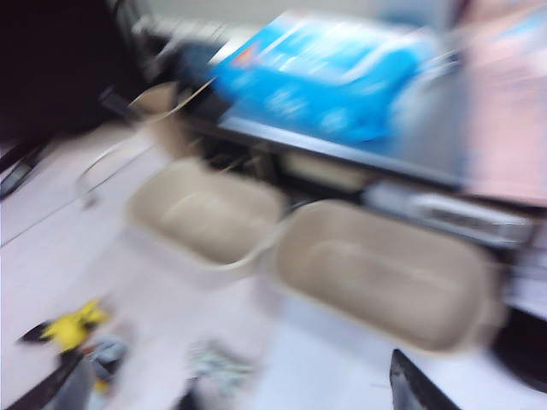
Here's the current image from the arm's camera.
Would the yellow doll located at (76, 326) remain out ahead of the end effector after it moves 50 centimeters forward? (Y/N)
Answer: N
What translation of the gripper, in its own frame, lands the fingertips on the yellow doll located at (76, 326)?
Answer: left by 18.9 centimeters, down by 21.5 centimeters and forward by 19.2 centimeters
